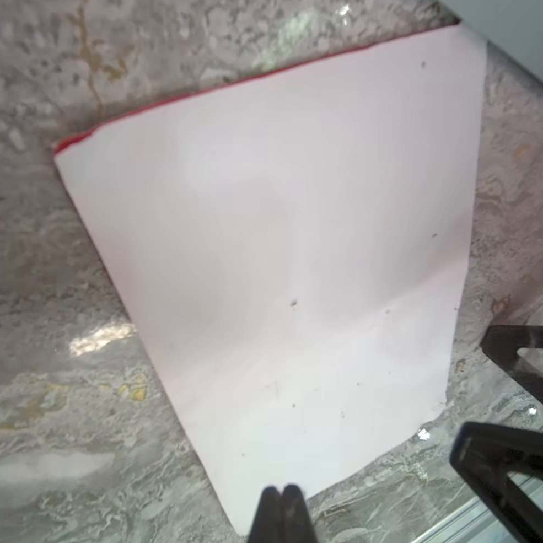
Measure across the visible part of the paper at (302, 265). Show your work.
Physical size ≈ 12.9 cm
Endpoints: (143, 343), (474, 182)
Apparent size = sqrt((474 - 143)^2 + (343 - 182)^2) = 368 px
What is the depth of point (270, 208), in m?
0.109
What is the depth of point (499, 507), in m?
0.107
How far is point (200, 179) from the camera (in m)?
0.097
